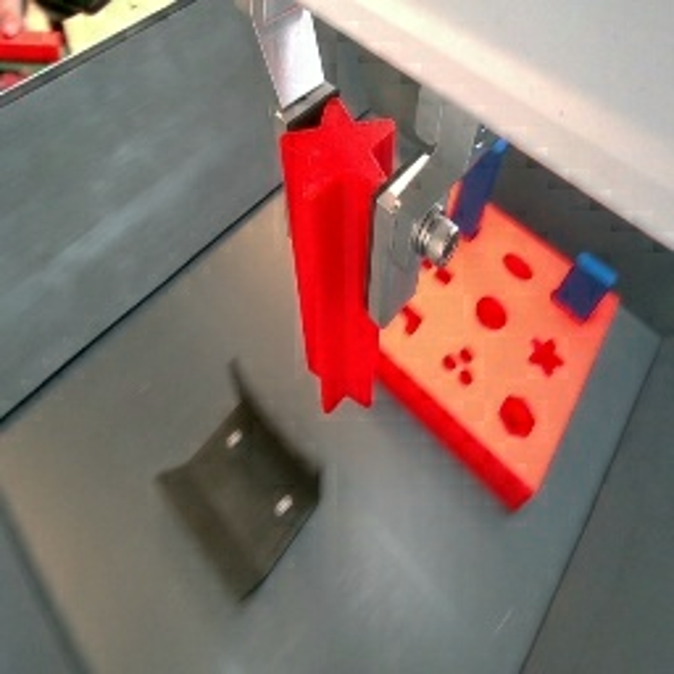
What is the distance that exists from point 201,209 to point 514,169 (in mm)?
428

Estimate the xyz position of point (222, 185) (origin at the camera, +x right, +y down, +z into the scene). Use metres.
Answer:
(-0.145, -0.154, 0.556)

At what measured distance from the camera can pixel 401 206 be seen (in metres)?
0.11

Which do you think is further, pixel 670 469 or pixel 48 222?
pixel 48 222

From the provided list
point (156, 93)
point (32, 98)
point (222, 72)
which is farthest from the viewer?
point (222, 72)

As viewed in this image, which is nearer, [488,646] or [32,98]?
[488,646]

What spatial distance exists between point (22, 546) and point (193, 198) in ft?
1.12

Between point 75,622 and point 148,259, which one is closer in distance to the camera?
point 75,622

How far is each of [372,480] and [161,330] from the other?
0.28 meters

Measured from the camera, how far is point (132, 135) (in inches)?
19.66

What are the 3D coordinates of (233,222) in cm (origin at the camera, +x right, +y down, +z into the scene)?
(-13.3, -11.8, 56.6)

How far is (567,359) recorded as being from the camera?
1.451 ft

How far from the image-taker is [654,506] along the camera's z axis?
0.39m

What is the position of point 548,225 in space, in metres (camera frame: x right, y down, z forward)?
(0.301, -0.115, 0.560)

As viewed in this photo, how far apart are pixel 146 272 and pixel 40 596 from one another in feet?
0.91

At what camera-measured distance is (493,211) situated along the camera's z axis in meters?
0.53

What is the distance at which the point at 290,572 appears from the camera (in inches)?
15.42

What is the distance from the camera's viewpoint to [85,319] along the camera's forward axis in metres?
0.48

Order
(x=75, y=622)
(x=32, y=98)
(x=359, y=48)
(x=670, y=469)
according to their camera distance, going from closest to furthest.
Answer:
(x=75, y=622)
(x=670, y=469)
(x=32, y=98)
(x=359, y=48)

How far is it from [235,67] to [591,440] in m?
0.57

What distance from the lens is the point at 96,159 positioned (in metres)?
0.48

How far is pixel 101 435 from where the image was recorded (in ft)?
1.44

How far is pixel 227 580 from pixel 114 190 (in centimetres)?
36.3
